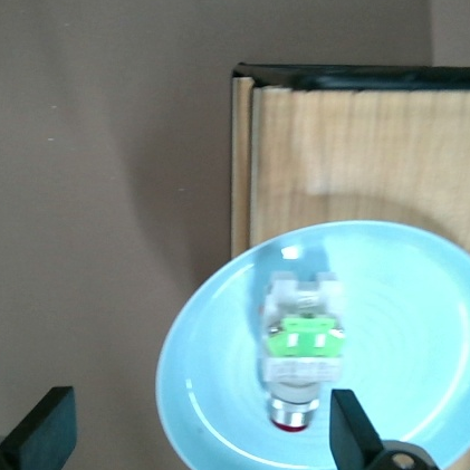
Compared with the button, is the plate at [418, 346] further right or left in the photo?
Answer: right
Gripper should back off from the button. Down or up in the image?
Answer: down
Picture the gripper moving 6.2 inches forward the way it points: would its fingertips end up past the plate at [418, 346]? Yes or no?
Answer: yes
